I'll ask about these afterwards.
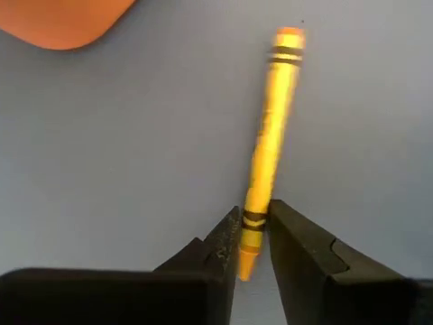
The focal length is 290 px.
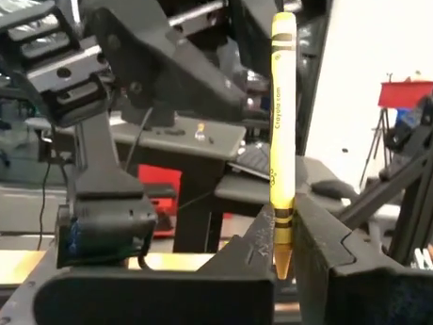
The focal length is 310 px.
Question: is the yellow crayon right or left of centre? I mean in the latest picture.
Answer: right

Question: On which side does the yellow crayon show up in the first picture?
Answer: right

